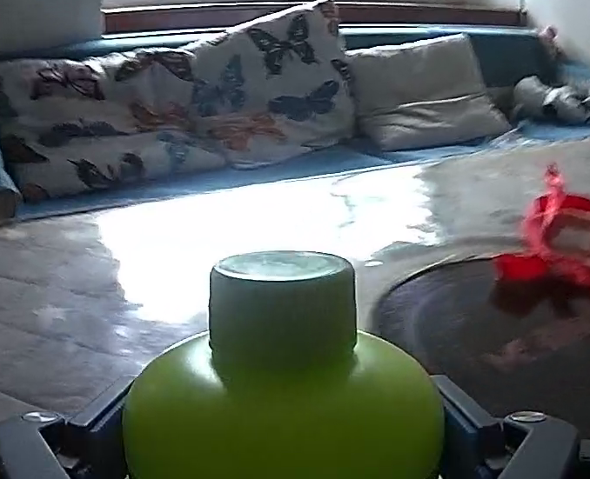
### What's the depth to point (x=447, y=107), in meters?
2.299 m.

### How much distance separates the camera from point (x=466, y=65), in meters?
2.399 m.

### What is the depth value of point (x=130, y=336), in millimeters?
363 mm.

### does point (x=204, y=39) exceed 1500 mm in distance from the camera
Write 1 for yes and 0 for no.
1

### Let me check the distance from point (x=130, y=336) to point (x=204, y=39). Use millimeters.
1758 mm.

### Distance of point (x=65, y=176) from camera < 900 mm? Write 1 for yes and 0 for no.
0

